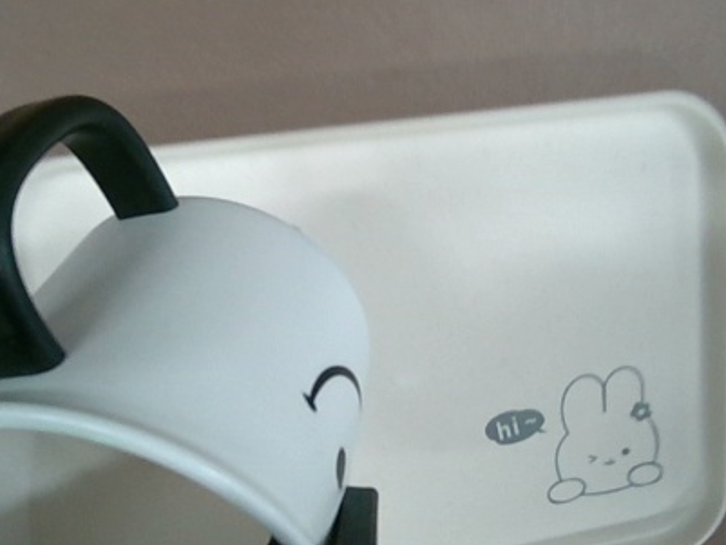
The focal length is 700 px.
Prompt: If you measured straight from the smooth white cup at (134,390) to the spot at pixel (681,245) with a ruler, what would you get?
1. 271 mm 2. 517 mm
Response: 1.

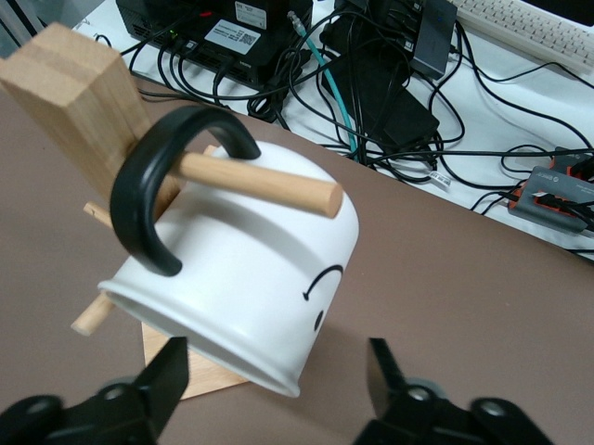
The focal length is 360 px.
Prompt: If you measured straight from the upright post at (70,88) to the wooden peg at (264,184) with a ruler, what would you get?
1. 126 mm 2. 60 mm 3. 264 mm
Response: 2.

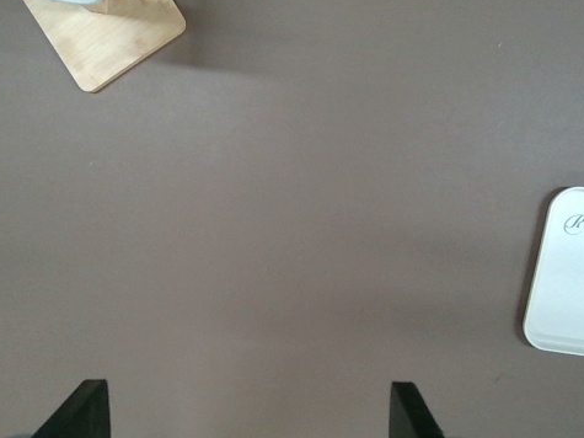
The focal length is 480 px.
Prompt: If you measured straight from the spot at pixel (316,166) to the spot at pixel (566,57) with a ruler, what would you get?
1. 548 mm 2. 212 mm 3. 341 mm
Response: 3.

